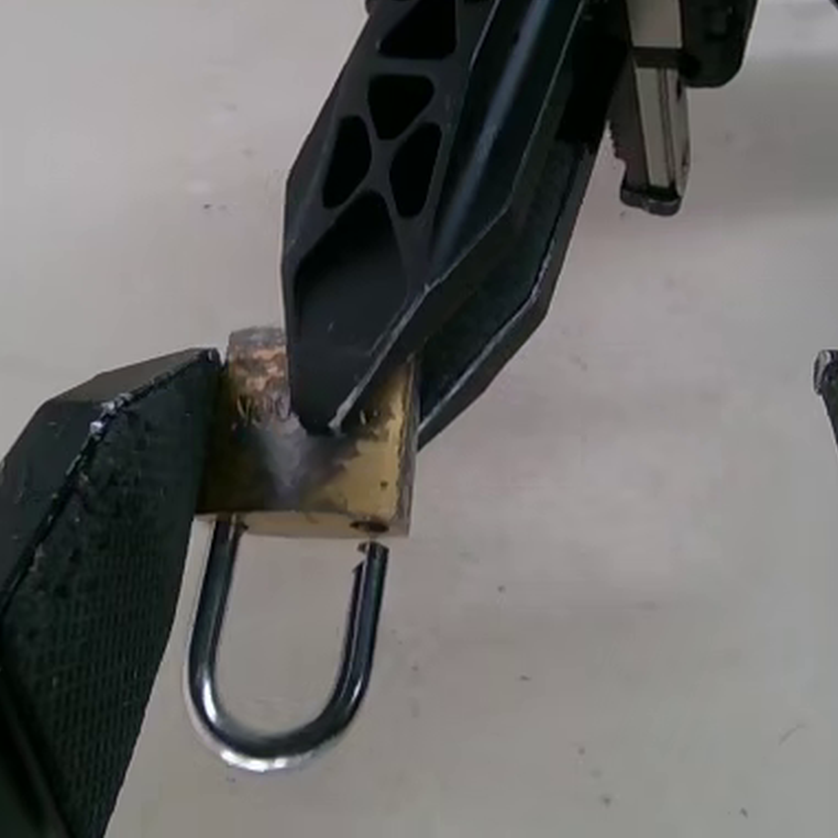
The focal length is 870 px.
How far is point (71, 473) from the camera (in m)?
0.067
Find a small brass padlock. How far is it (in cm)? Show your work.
Position in the image: (280, 480)
Edge pixels: (212, 541), (383, 570)
Span in pixels = sqrt((383 - 212)^2 + (570 - 541)^2) = 173 px
Actual span: about 2.0 cm
Depth = focal length * actual span / span in pixels = 870 * 2.0 / 173 = 10.1 cm
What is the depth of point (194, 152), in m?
0.295
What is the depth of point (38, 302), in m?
0.255
